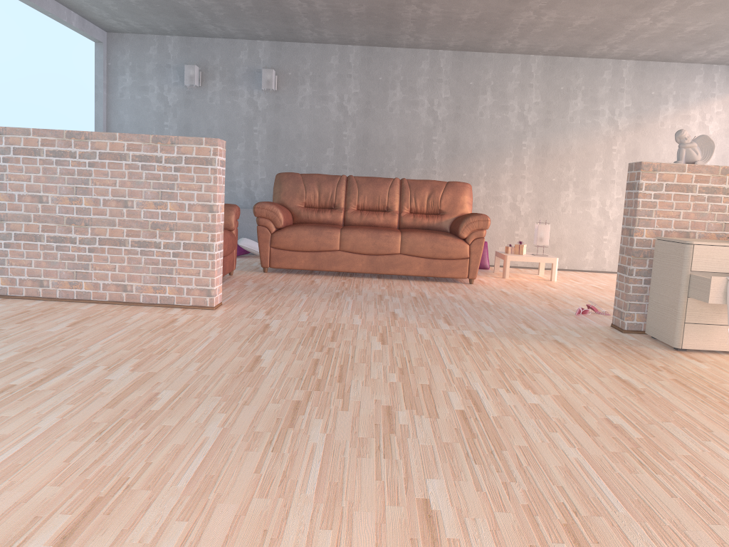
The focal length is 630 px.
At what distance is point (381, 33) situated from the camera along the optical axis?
6.69m

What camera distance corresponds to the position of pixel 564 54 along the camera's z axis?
7.16 m

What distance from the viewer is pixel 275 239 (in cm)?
579

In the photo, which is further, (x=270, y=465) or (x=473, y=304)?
(x=473, y=304)

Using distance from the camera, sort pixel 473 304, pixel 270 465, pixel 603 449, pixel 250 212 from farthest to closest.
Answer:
pixel 250 212
pixel 473 304
pixel 603 449
pixel 270 465

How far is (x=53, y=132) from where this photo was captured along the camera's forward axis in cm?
384

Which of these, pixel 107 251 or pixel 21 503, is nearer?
pixel 21 503

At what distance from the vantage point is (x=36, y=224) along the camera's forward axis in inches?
154

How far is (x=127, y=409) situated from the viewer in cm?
213

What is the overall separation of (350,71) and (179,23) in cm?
194

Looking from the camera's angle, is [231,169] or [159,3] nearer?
[159,3]

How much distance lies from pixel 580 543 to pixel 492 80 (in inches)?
259

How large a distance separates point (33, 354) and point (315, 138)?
5129mm

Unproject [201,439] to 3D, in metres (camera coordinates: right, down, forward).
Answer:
(-0.50, 0.50, 1.92)

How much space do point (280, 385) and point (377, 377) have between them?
43 centimetres

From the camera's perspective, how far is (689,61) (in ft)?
23.5

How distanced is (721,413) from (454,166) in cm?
531

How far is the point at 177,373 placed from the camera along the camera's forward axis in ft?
8.45

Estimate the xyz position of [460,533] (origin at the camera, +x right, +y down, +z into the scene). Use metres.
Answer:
(0.22, 0.60, 1.46)

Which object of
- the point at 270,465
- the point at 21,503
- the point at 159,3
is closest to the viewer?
the point at 21,503

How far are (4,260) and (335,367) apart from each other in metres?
2.45

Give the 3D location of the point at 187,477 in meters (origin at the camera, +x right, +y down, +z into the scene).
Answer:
(-0.47, 0.54, 1.66)

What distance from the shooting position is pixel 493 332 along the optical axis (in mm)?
3741
